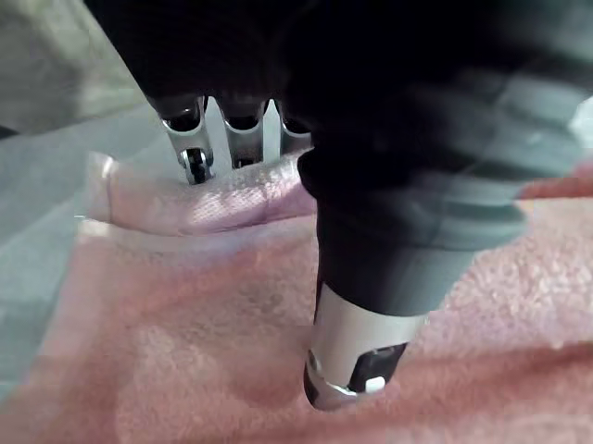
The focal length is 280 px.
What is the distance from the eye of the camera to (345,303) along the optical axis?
0.068m

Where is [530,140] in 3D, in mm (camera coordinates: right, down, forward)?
(40, -16, 50)

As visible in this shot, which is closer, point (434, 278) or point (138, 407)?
point (434, 278)

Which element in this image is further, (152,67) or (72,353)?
(72,353)

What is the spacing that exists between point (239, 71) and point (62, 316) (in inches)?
6.04

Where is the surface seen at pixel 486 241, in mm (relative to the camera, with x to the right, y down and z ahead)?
(39, 2, 59)

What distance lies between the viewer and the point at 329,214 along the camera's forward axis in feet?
0.205

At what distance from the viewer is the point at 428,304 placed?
70 mm

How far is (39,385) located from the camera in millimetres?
126

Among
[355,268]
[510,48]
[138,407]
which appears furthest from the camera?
[138,407]

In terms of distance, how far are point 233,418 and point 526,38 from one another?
0.421 feet

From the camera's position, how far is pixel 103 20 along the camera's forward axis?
0.212 feet

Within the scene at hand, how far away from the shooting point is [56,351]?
13.1 cm

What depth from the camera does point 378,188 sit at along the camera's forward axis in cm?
5.4

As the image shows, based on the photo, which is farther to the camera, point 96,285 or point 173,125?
point 96,285

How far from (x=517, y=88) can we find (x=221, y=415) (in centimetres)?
12.5

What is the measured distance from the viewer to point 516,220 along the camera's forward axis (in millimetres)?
60

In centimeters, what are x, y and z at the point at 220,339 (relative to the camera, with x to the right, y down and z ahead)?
(-3.5, 4.4, 11.4)

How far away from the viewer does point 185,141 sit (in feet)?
0.400

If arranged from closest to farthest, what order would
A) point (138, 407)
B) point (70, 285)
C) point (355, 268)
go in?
point (355, 268)
point (138, 407)
point (70, 285)
